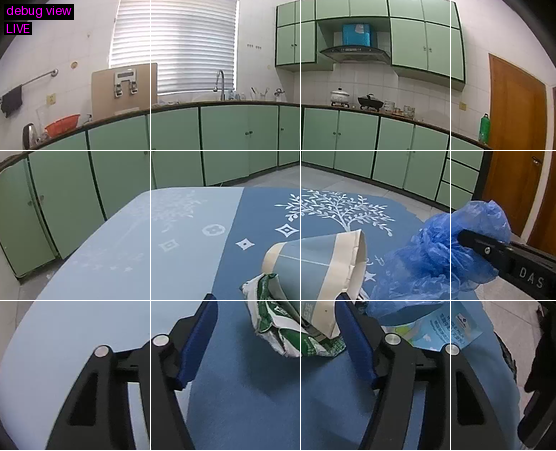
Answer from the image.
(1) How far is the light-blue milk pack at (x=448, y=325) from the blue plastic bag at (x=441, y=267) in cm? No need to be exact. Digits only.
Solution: 5
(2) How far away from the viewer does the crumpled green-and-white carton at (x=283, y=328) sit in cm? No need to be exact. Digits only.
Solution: 12
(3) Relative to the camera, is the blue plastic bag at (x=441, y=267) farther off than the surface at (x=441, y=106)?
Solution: no
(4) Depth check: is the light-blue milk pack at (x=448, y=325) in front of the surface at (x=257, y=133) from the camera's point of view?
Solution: yes
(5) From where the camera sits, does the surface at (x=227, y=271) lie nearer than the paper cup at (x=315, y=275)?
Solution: no
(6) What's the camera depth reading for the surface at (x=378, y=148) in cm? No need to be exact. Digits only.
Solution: 193
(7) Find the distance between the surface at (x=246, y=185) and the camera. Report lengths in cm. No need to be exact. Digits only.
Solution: 195
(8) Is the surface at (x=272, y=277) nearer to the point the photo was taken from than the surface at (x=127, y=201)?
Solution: yes
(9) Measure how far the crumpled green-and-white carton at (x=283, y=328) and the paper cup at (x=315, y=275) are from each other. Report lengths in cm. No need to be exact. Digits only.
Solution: 5
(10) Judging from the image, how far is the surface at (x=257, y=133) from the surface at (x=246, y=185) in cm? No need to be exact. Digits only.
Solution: 52
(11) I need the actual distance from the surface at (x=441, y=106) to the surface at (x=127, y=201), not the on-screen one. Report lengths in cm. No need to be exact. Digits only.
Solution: 305
